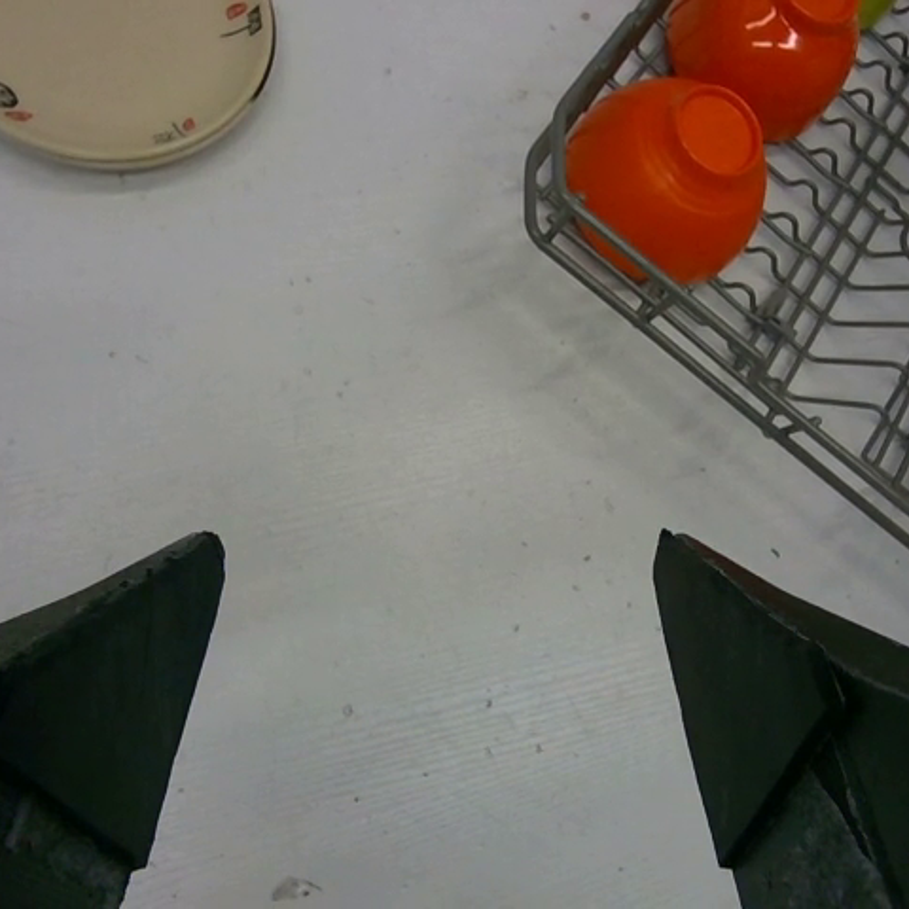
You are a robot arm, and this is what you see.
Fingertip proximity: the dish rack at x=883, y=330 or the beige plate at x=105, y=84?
The beige plate
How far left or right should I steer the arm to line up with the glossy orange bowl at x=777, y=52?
17.1 cm right
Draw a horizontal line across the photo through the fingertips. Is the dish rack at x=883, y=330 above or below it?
Above
